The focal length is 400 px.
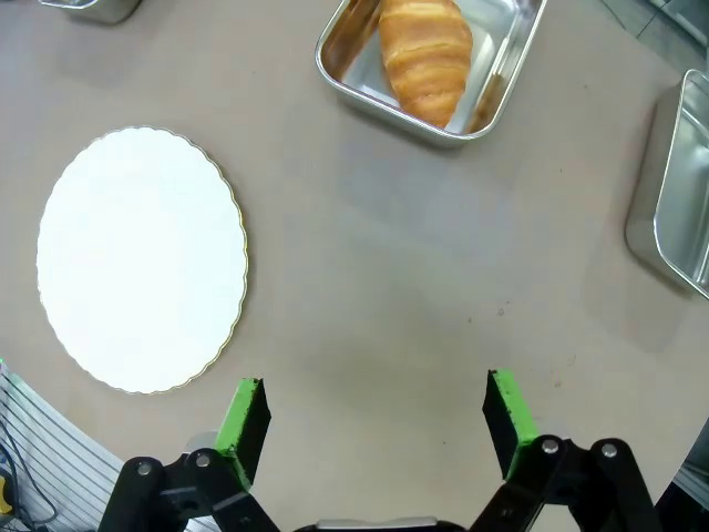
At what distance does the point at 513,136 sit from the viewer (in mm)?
285

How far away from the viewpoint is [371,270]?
0.30 m

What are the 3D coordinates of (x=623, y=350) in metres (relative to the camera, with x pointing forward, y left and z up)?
(0.289, -0.234, -0.067)

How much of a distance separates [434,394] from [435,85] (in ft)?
0.75

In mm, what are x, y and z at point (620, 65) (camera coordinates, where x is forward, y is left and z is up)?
(273, -245, 192)

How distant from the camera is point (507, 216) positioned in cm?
28.9

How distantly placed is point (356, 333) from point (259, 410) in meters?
0.17

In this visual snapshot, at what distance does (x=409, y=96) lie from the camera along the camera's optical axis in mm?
259

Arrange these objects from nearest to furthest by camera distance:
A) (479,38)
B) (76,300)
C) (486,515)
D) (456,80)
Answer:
1. (486,515)
2. (456,80)
3. (479,38)
4. (76,300)

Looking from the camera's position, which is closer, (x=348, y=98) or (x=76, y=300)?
(x=348, y=98)

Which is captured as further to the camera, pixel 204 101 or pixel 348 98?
pixel 204 101

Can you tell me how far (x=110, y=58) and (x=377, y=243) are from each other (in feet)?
1.04

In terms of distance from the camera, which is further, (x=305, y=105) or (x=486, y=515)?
(x=305, y=105)

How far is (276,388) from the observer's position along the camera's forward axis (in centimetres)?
30.5

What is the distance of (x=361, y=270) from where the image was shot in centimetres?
29.7

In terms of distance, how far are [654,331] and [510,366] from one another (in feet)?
0.49

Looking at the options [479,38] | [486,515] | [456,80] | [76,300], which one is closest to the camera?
[486,515]

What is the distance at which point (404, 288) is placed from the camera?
0.30 meters

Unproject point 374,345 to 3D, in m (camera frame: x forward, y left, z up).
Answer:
(0.299, -0.015, -0.054)

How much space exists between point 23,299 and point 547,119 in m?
0.53

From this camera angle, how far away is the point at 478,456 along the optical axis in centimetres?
30.1

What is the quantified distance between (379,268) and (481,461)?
0.18 m

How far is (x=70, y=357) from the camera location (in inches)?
12.43
